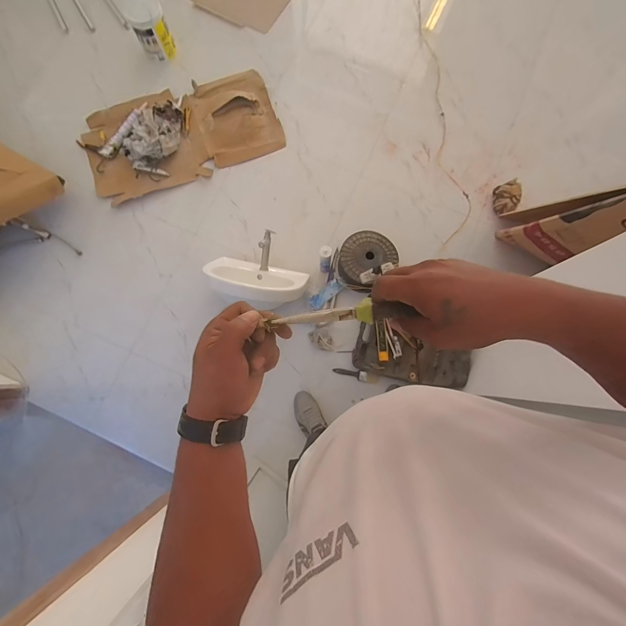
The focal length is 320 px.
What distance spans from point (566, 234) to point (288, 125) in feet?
4.728

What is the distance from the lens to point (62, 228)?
161.6 cm

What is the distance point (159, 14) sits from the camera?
182.0 cm

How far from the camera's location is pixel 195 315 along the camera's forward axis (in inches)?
58.27

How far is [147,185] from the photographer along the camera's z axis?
5.374 feet

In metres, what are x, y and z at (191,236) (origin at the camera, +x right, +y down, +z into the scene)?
(-0.594, -0.376, 1.549)

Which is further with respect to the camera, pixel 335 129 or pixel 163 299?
pixel 335 129

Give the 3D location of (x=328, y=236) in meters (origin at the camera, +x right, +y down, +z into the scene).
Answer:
(0.076, -0.381, 1.572)

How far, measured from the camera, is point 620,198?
2.624 feet

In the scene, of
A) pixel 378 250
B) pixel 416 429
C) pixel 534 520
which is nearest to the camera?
pixel 534 520

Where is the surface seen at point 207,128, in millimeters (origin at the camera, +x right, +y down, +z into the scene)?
(-576, -1011, 1732)

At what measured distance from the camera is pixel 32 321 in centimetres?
150.5

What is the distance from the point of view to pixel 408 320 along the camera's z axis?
316mm

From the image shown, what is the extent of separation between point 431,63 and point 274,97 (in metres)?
0.939

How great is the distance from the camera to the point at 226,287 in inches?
44.91

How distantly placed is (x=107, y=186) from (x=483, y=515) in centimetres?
203.4

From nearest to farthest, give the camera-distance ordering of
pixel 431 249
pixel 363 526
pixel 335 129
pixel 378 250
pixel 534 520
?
1. pixel 534 520
2. pixel 363 526
3. pixel 378 250
4. pixel 431 249
5. pixel 335 129

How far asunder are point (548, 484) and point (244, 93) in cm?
217.5

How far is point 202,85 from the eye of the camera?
1871 mm

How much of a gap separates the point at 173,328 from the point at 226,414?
1.306 metres

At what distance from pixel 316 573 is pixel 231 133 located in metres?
1.953

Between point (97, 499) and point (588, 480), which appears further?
point (97, 499)

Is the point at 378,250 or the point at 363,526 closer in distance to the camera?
the point at 363,526
